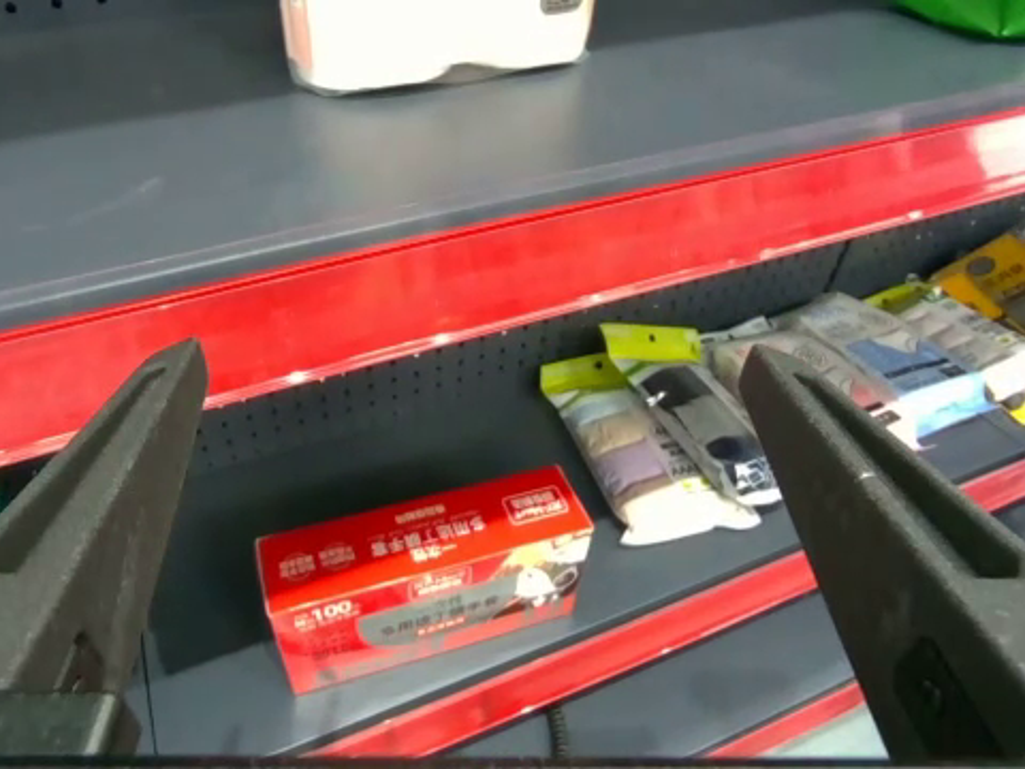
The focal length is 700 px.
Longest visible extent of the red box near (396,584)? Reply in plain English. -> The longest measurement of the red box near (396,584) is around 24.2 cm.
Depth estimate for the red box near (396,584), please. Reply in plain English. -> From the viewpoint of this photo, the red box near (396,584) is 49.4 cm away.
